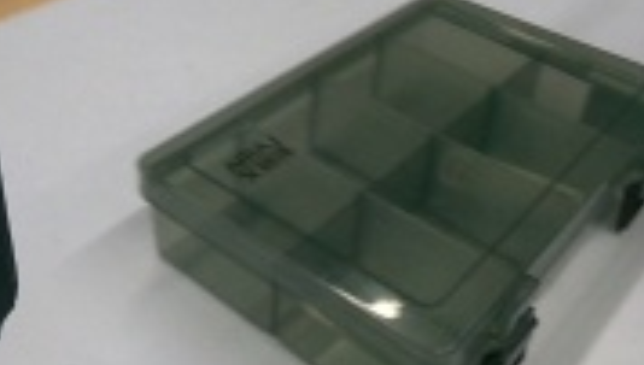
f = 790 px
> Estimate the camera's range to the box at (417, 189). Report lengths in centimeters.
32.0 centimeters
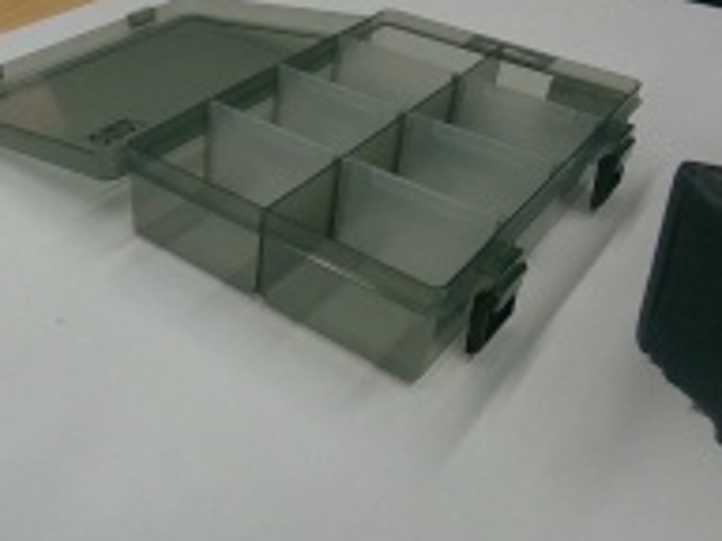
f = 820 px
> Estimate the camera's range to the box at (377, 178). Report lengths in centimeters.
30.0 centimeters
